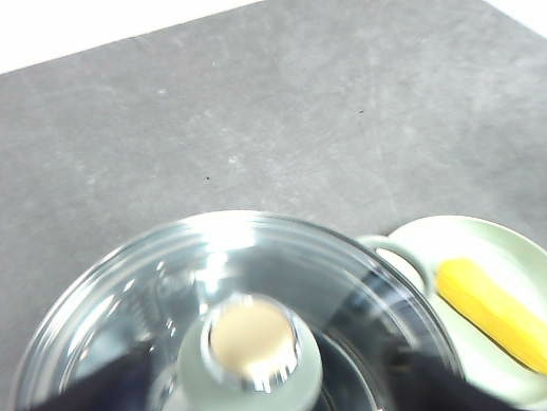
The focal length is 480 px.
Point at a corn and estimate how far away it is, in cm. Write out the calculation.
Position in the image: (495, 312)
Opposite edges: (491, 338), (520, 303)
Size in the image = √((520 - 491)² + (338 - 303)²) = 45 px
Actual size ≈ 3.8 cm
Depth = focal length · actual size / size in the image = 480 · 3.8 / 45 = 40.5 cm
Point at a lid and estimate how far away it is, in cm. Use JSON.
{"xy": [272, 306], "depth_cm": 22.0}
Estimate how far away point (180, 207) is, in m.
0.502
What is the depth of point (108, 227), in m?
0.482
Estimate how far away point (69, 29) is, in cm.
61.2
